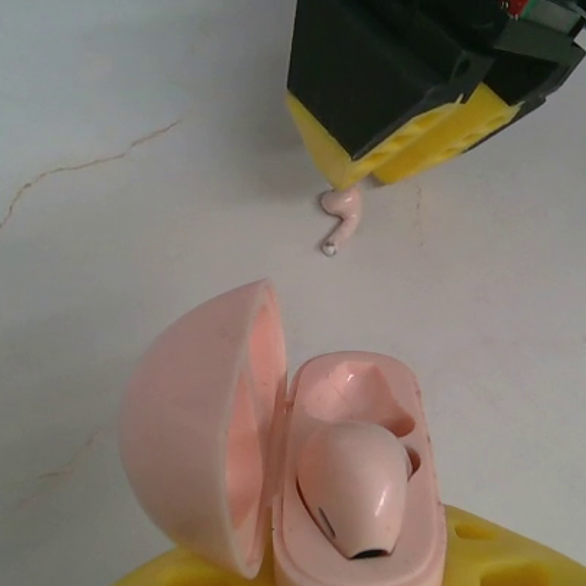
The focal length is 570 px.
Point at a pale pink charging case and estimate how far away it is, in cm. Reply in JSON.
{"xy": [215, 432], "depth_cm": 5.7}
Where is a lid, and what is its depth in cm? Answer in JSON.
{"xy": [207, 390], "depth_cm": 6.2}
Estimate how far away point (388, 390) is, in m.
0.084
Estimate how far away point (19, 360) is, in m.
0.179
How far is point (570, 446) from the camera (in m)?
0.207
